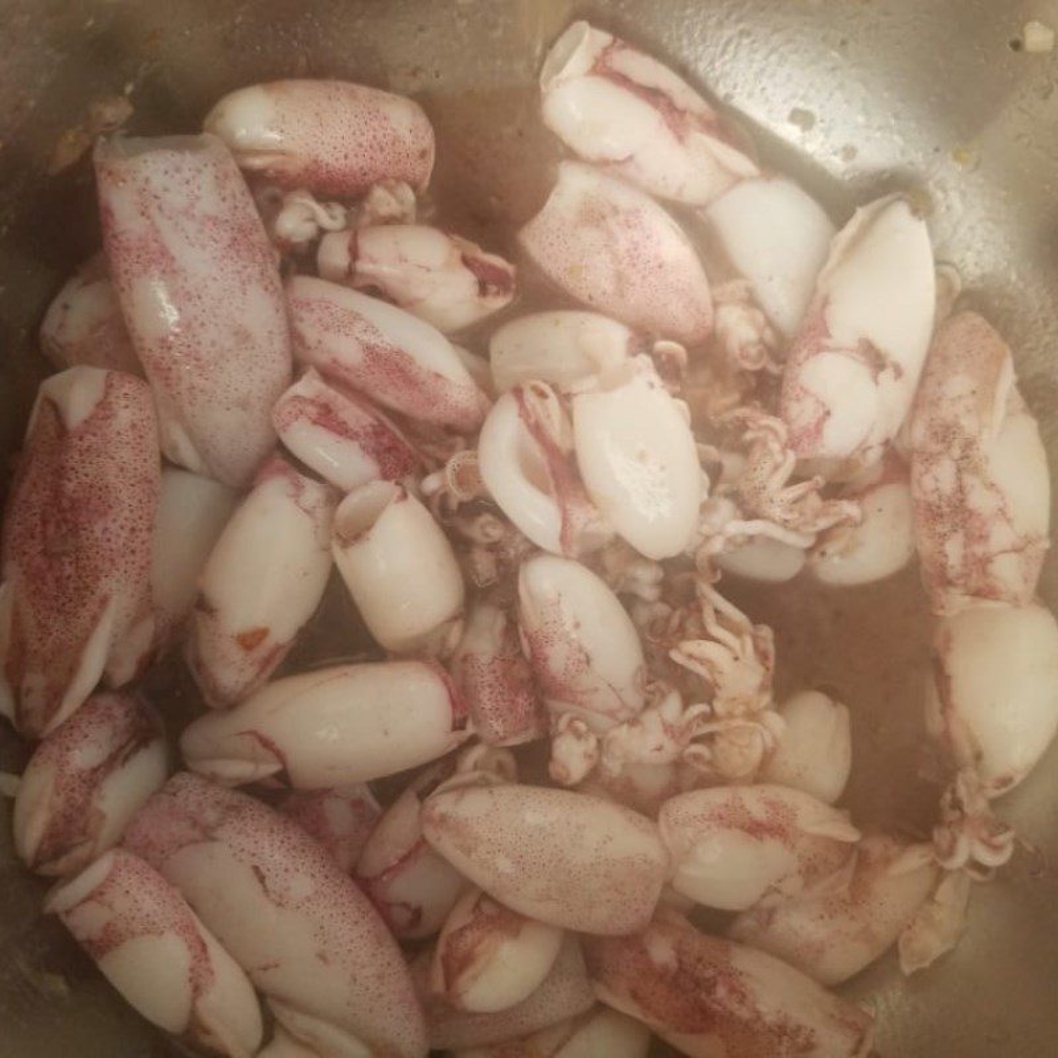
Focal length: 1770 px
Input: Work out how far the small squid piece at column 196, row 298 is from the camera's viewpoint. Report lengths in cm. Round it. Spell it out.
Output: thirty-eight centimetres
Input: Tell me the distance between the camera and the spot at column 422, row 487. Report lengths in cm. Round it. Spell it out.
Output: thirty-nine centimetres
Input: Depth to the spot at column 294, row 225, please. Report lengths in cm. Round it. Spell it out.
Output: forty centimetres
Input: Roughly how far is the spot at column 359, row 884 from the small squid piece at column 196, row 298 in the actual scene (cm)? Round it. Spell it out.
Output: thirteen centimetres
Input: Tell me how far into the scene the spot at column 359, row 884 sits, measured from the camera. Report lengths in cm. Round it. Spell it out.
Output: thirty-nine centimetres
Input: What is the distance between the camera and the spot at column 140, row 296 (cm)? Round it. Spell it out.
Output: thirty-eight centimetres
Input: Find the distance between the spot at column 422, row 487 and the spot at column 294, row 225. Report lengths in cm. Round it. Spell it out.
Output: seven centimetres
